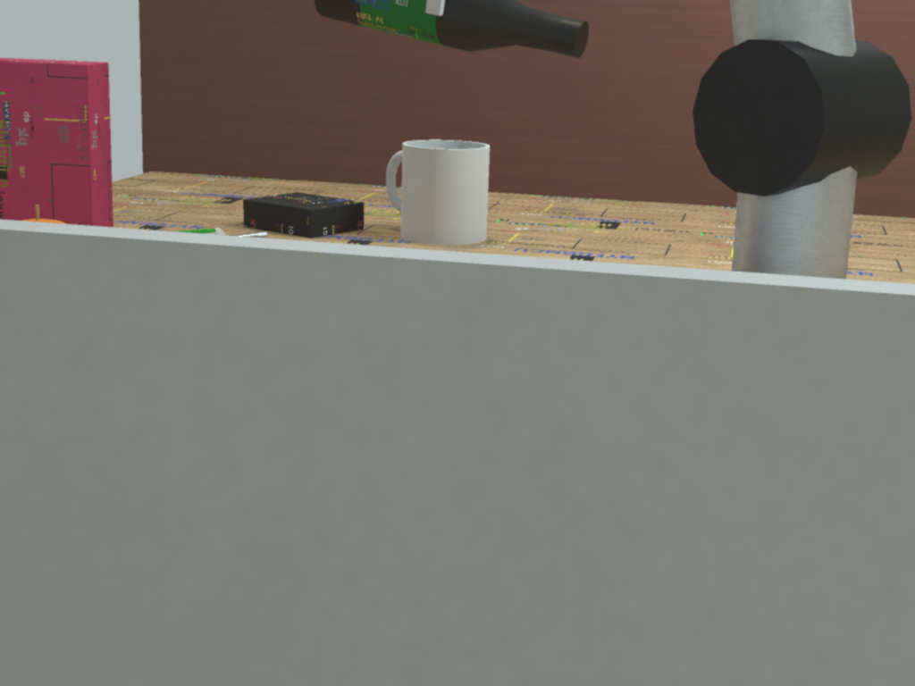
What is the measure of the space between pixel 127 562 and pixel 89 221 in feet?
1.856

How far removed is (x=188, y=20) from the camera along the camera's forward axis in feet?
5.744

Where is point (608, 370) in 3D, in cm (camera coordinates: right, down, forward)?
(5.3, 1.0, 49.5)

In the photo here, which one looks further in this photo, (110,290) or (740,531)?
(110,290)

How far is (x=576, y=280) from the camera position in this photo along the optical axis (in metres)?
0.490

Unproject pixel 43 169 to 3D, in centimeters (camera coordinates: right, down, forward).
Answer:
(-31.4, -13.2, 106.9)

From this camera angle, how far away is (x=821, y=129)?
0.879m

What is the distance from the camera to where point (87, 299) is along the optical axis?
53.4 centimetres

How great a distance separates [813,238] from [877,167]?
0.254ft

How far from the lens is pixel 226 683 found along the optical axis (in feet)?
1.835

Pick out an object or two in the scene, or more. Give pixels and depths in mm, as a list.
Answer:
- bottle [465, 23]: 1137 mm

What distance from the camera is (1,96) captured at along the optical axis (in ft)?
3.483

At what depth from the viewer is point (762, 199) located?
937 mm

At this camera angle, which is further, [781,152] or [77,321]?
[781,152]

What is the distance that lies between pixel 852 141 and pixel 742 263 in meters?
0.109

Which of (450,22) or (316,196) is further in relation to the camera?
(316,196)

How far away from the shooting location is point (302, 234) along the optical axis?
1.368m

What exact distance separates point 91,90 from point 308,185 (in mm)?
679
